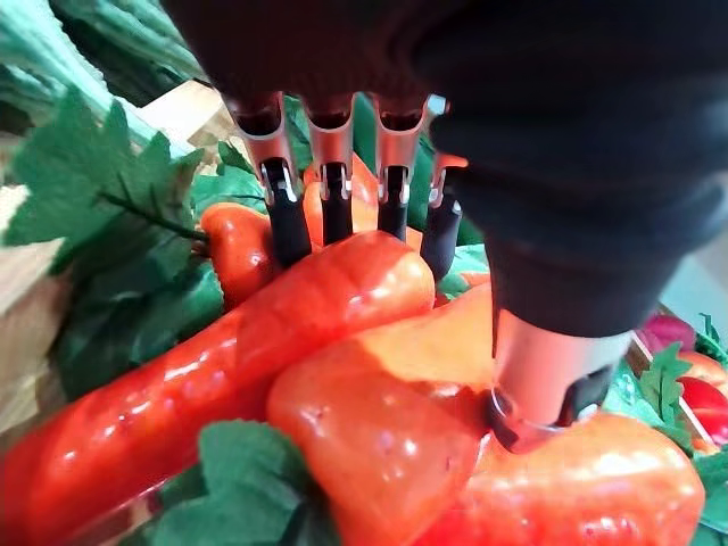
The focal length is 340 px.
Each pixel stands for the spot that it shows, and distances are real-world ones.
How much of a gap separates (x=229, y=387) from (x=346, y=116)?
0.292 ft

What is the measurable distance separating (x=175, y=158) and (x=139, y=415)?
2.80 inches

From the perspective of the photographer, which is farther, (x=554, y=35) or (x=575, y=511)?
(x=575, y=511)

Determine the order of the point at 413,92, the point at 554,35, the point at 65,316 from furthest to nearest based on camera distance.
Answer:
the point at 65,316
the point at 413,92
the point at 554,35

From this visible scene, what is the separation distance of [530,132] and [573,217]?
0.045 ft

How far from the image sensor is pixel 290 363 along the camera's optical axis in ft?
0.297

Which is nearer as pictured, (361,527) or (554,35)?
(554,35)

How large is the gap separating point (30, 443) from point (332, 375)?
0.260 feet

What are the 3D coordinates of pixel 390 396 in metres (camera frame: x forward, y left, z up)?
(0.077, -0.003, -0.025)

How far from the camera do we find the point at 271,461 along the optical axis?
74mm

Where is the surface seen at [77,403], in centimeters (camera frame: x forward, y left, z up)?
(8.8, 7.6, -3.1)

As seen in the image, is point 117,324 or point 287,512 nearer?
point 287,512

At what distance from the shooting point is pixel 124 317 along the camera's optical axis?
3.95 inches

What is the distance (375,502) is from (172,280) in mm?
87

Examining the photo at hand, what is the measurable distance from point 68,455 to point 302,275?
0.070 metres

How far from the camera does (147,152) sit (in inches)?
3.85

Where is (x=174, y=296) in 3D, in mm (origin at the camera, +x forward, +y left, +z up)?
(107, 63, -4)

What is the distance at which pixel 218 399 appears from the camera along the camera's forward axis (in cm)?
9.1

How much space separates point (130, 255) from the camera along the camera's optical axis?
0.102 meters

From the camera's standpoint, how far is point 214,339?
0.308ft

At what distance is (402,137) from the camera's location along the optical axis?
0.111 m

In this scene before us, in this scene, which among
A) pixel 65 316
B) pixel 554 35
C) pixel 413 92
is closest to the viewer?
pixel 554 35

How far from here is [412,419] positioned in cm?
7.5
